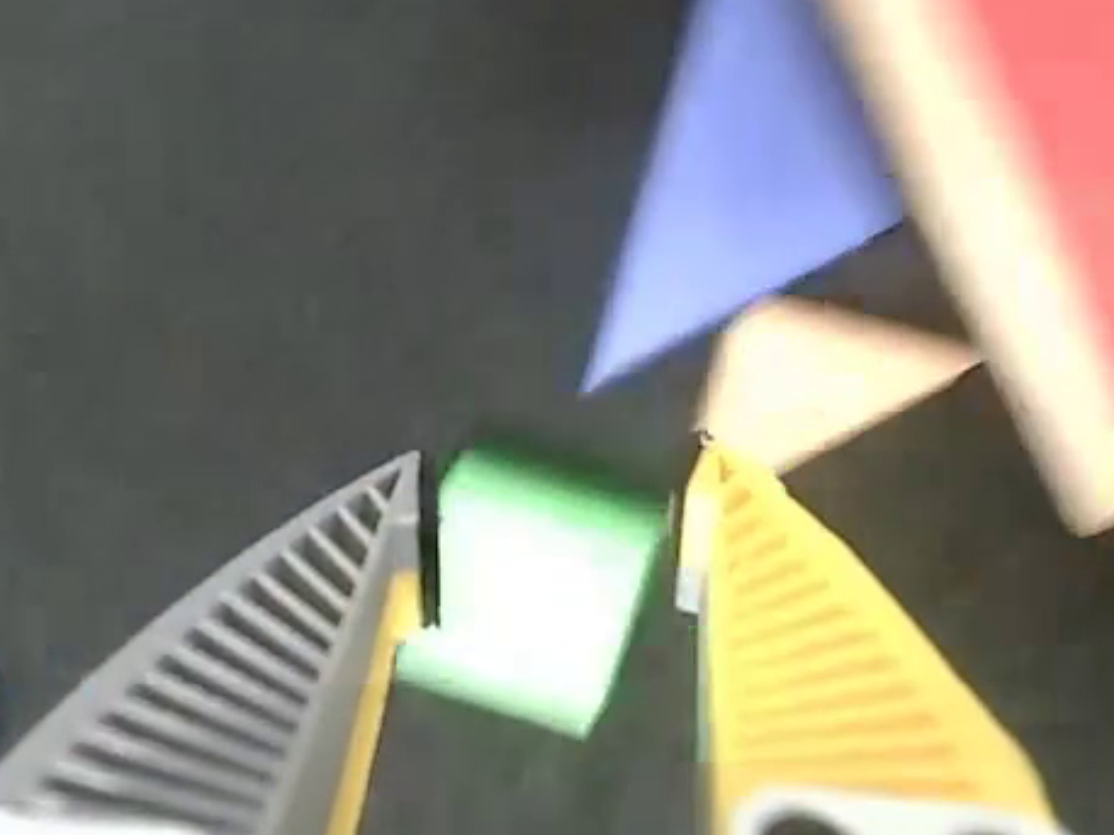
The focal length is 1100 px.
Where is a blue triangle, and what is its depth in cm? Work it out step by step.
Pixel: (764, 186)
Edges: (655, 144), (900, 216)
Span in the image = √((900 − 655)² + (216 − 144)²) = 255 px
Real span ≈ 3.6 cm
Depth = focal length × real span / span in the image = 1100 × 3.6 / 255 = 15.5 cm
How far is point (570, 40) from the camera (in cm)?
16.2
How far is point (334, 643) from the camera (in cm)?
9.9
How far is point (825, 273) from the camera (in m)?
0.165
